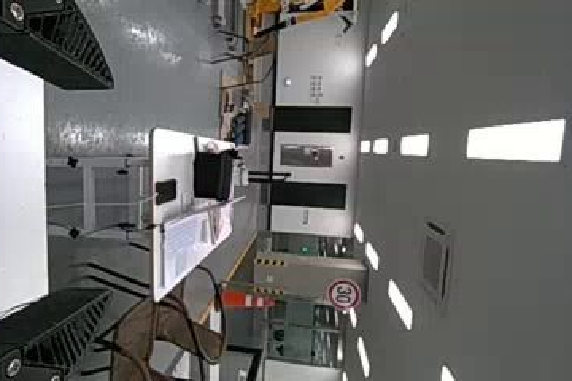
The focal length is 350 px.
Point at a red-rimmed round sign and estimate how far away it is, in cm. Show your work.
Location: (343, 291)
Opposite edges: (328, 295), (359, 295)
Span in pixels = 359 - 328 = 31 px
True span ≈ 43.7 cm
Distance = focal length * true span / span in pixels = 350 * 43.7 / 31 = 493.4 cm
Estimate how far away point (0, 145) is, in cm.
48.4
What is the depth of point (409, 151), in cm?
524.5
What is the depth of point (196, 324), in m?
2.17
